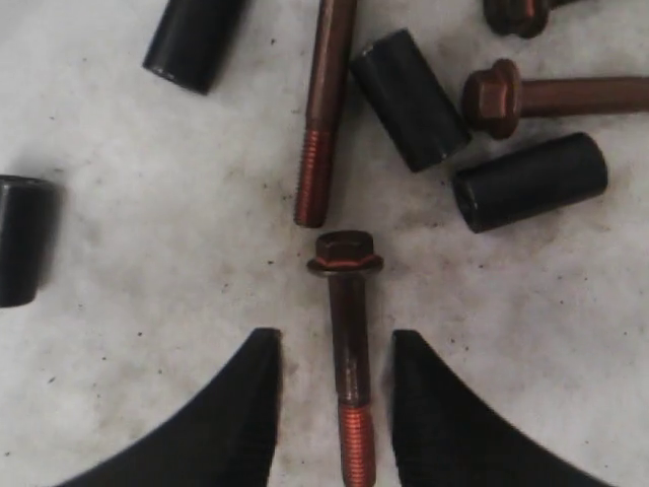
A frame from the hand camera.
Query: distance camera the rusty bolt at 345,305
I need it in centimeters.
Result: The z-distance from the camera to the rusty bolt at 345,305 is 13.2 cm.
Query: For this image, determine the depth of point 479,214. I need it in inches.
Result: Point 479,214 appears at a camera distance of 4.9 in.
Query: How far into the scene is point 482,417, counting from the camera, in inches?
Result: Seen from the camera, point 482,417 lies at a depth of 3.1 in.
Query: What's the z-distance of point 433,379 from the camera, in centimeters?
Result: Looking through the camera, point 433,379 is about 9.0 cm away.
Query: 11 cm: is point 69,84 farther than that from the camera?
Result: Yes
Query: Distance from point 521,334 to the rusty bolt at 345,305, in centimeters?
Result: The distance from the rusty bolt at 345,305 to point 521,334 is 5.2 cm.
